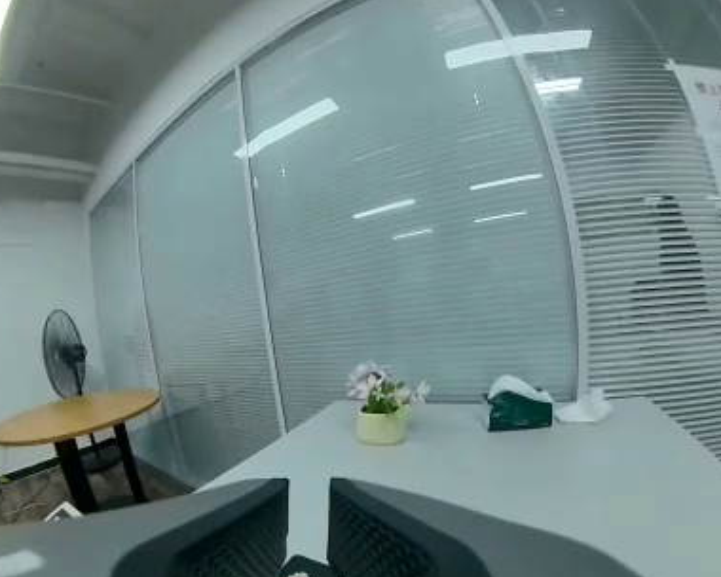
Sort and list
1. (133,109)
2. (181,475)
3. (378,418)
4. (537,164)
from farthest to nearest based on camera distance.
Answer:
(133,109) > (181,475) > (537,164) > (378,418)

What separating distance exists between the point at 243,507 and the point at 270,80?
1.49m

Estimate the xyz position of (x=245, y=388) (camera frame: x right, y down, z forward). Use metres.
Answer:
(-0.518, 0.447, 1.176)

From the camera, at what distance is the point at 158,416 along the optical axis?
5.049 ft

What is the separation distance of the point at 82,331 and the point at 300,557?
287.4 cm

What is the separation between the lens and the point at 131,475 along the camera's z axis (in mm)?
1068

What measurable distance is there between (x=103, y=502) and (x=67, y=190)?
2804mm

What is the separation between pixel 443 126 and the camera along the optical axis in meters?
0.86

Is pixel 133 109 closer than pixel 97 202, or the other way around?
pixel 133 109

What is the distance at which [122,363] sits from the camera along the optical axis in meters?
1.74

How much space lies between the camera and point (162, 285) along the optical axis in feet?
4.74

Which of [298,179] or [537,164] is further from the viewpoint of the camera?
[298,179]

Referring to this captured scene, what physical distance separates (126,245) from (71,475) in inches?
60.60

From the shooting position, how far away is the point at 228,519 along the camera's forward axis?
5.9cm

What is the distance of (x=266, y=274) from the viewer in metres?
1.13

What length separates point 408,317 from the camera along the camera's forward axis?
90.0 cm

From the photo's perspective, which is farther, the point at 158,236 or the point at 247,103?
the point at 158,236

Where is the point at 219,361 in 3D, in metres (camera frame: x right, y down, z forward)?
(-0.683, 0.343, 1.248)

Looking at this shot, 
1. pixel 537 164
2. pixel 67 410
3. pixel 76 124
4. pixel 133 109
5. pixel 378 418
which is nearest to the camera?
pixel 378 418

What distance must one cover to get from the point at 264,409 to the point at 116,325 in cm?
162.9

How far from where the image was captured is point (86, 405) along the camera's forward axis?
107.4cm

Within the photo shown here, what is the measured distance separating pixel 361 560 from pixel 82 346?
2922 millimetres

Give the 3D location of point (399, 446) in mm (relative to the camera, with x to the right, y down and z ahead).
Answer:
(98, 351, 588)
